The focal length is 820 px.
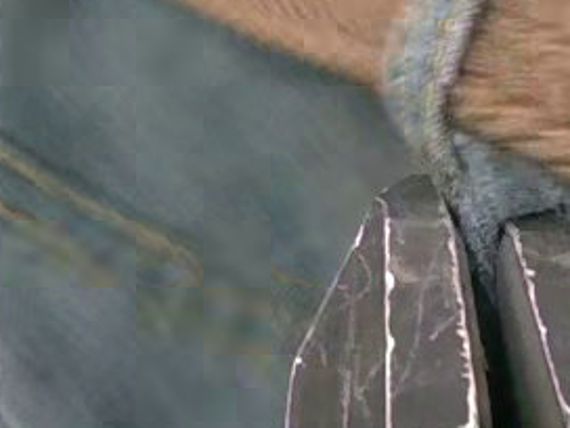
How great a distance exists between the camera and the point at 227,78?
13.4 centimetres

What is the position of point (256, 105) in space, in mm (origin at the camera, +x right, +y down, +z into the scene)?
(-4, -17, 132)

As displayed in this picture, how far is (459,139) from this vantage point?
0.083 meters

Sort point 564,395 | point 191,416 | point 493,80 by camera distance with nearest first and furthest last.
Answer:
point 564,395
point 493,80
point 191,416

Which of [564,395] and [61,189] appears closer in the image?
[564,395]

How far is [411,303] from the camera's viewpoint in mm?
68

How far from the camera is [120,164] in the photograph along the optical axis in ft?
0.442

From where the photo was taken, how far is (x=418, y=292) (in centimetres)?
6.9

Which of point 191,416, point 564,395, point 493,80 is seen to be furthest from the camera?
point 191,416

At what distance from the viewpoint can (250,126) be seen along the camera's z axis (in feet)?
0.433

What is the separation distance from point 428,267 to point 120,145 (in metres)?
0.076

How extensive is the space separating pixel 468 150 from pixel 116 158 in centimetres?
6.9

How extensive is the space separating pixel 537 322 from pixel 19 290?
8.8 centimetres

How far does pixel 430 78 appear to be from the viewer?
84 millimetres

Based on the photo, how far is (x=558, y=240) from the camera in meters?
0.076

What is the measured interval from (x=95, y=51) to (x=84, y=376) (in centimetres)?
5.1

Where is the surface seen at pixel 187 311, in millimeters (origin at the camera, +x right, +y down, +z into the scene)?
(-14, 14, 126)

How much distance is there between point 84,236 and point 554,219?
78 mm

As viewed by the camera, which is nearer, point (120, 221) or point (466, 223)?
point (466, 223)

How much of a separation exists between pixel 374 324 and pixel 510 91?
3.0 cm

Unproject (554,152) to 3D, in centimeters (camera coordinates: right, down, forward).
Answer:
(2.6, -0.6, 7.8)

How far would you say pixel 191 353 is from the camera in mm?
123
